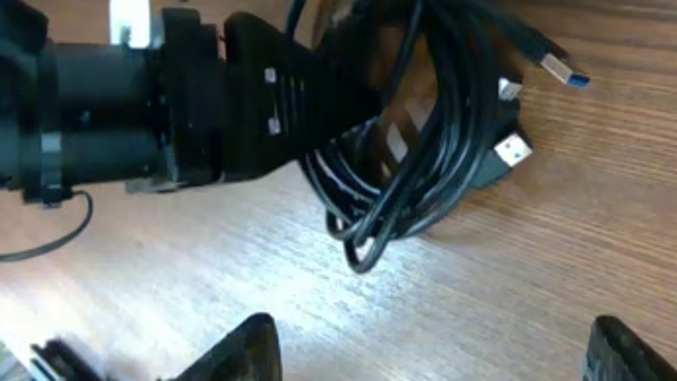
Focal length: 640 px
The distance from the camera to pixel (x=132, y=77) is 244 mm.
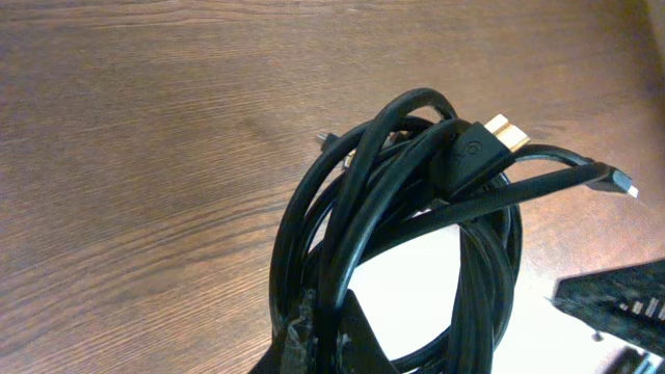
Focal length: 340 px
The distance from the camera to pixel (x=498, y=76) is 389 mm.
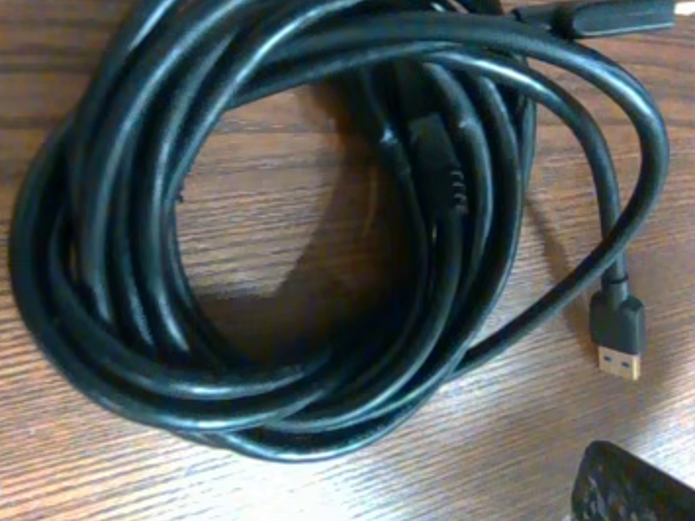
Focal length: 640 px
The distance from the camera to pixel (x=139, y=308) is 119 mm.
